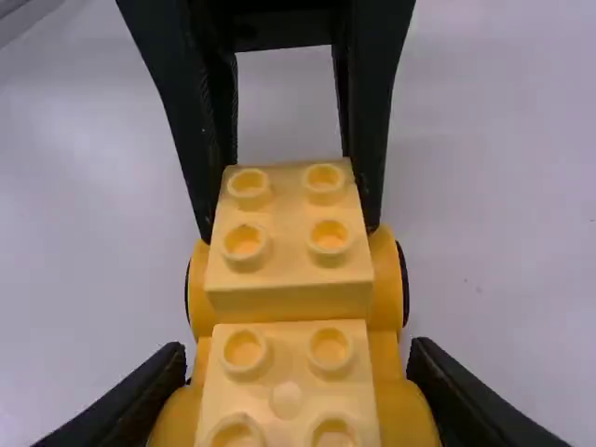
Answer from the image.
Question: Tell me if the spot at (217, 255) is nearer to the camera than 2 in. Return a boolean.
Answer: False

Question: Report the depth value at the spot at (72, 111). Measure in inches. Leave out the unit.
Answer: 9.1

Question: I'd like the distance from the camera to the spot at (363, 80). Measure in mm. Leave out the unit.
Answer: 78

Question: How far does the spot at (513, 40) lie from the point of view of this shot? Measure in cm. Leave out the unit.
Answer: 23.5

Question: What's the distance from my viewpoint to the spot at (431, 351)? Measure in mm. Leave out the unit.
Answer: 82

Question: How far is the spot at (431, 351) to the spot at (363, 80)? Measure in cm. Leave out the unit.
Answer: 6.2

